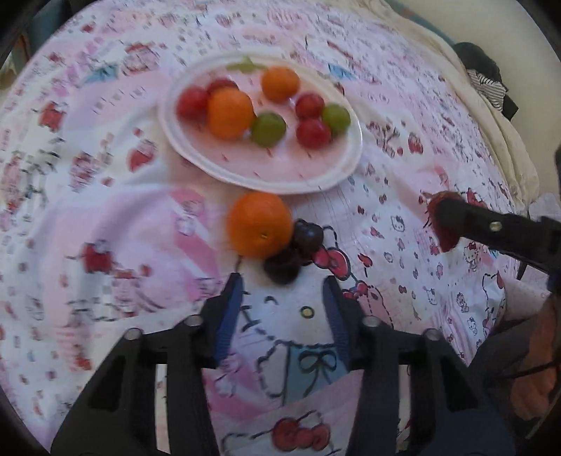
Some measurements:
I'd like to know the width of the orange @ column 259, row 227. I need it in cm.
4.1 cm

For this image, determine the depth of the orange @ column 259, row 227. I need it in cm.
12.4 cm

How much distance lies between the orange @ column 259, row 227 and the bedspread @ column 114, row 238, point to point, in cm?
9.9 cm

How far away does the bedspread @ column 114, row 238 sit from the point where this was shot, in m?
0.111 m

